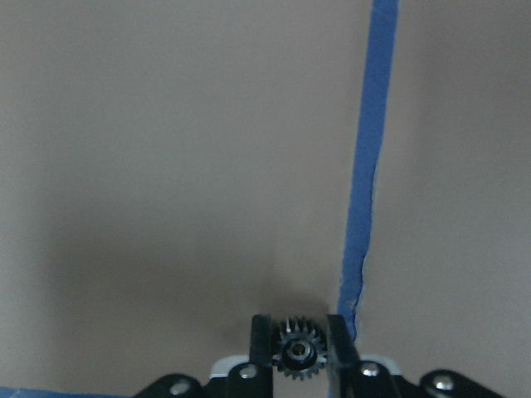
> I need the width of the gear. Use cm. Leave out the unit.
1.7
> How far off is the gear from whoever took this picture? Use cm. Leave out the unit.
14.9
